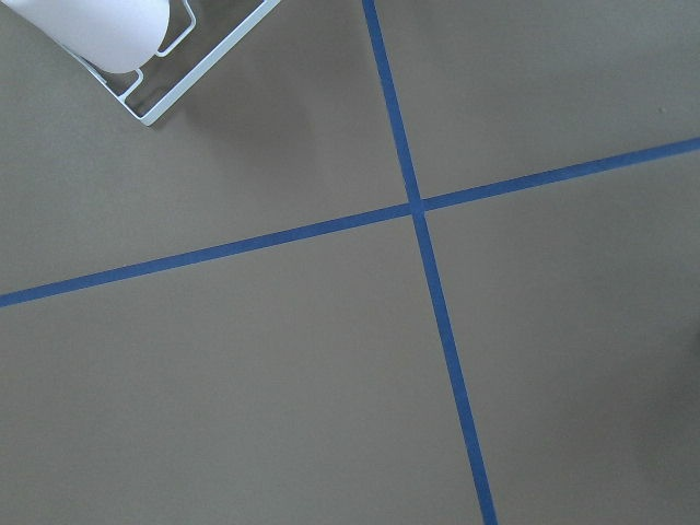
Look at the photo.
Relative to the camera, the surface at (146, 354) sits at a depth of 41.5 cm.
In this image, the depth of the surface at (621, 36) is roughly 41.2 cm.
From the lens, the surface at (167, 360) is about 41.3 cm away.
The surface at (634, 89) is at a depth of 40.7 cm.
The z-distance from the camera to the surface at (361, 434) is 39.6 cm.
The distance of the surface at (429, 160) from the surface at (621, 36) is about 18.6 cm.
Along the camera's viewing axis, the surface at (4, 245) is 43.4 cm out.
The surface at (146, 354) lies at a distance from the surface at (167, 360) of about 1.9 cm.
